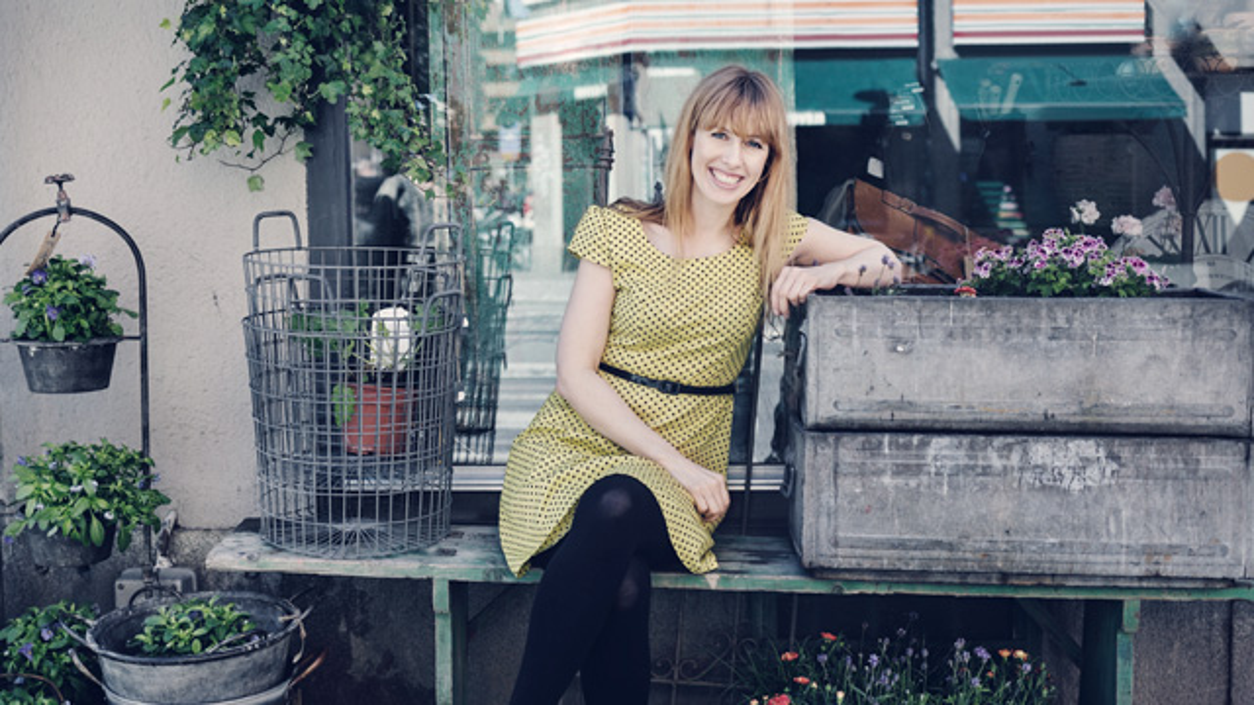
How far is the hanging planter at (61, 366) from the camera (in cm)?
317.8
